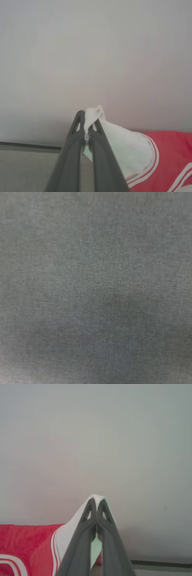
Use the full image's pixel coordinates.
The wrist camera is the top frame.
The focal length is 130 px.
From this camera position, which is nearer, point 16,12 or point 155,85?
point 16,12

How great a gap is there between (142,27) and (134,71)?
0.092 metres

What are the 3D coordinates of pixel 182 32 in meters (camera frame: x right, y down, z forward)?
(0.187, -0.138, 0.280)

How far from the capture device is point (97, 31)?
265 mm

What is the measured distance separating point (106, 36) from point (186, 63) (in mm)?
196

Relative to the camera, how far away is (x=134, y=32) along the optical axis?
0.272 meters

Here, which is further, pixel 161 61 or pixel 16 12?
pixel 161 61

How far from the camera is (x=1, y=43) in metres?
0.259

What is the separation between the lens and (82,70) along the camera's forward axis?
300 mm

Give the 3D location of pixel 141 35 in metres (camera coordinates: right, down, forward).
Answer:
(0.096, -0.129, 0.275)

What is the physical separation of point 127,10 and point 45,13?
0.526 ft

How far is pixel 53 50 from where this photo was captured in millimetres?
274

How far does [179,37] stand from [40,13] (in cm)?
29.7

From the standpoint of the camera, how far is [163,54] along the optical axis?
0.958 ft

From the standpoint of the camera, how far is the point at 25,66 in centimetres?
28.9

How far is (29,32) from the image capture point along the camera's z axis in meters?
0.254

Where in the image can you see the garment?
(190, 152)
